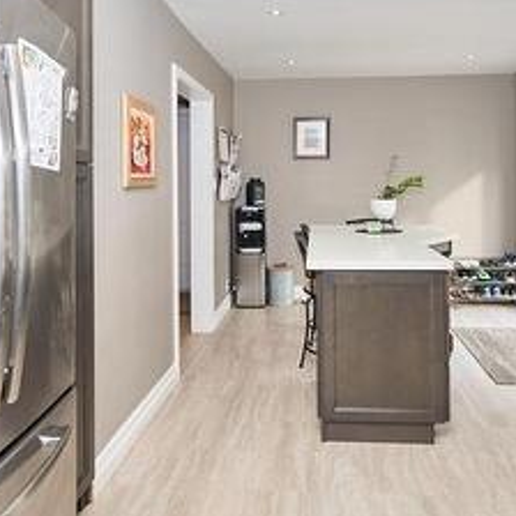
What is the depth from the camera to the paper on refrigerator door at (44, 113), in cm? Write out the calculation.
Edge pixels: (39, 48), (52, 171)
True size across the view ≈ 29.3 cm
Apparent size = √((52 - 39)² + (171 - 48)²) = 124 px
Focal length ≈ 530 px
Depth = focal length · true size / apparent size = 530 · 29.3 / 124 = 125.2 cm
